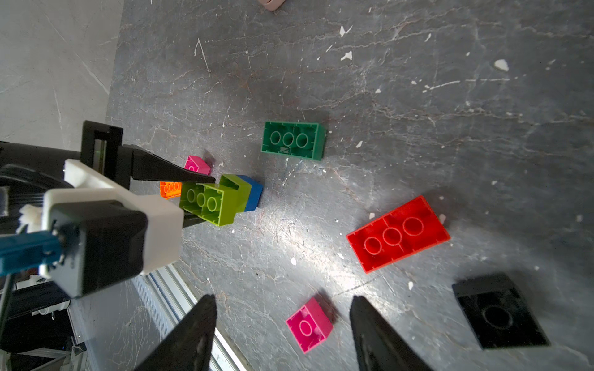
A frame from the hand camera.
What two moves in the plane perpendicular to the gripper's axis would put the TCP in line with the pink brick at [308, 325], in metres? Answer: The alignment correction needed for the pink brick at [308, 325] in gripper coordinates is 0.021 metres right and 0.121 metres down.
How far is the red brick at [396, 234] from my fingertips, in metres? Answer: The Euclidean distance from the gripper fingertips to the red brick at [396, 234] is 0.111 metres.
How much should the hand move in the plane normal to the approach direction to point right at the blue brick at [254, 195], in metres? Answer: The sideways and vertical offset from the gripper's axis to the blue brick at [254, 195] is 0.040 metres left and 0.032 metres down.
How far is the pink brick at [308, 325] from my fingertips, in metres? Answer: The Euclidean distance from the gripper fingertips to the pink brick at [308, 325] is 0.139 metres.
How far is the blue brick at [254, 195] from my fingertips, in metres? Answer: The Euclidean distance from the gripper fingertips to the blue brick at [254, 195] is 0.163 metres.
